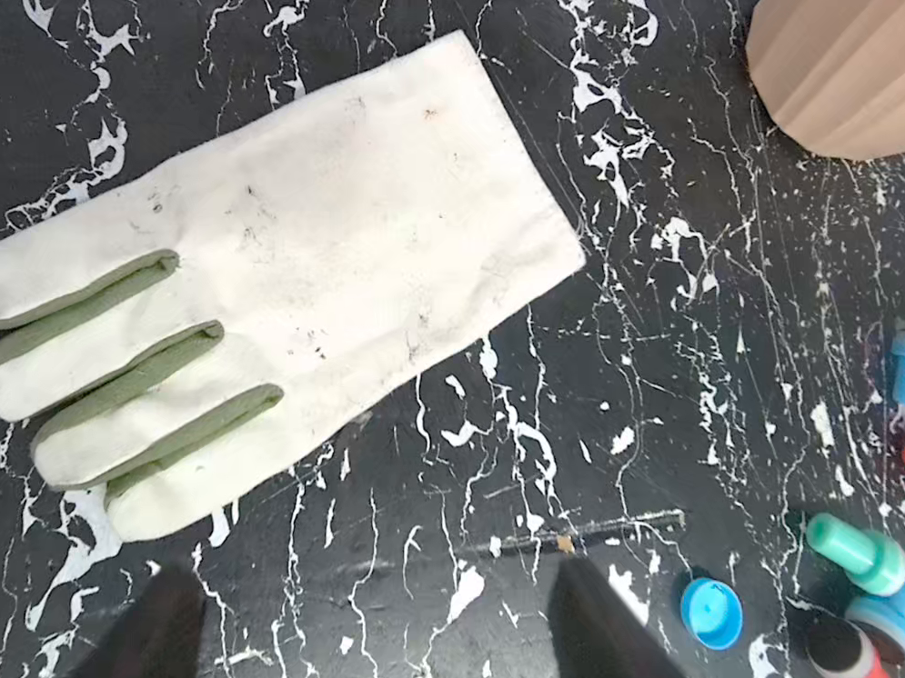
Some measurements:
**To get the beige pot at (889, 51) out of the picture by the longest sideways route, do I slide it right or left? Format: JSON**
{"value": "left"}

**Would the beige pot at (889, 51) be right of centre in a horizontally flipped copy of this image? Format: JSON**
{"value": "no"}

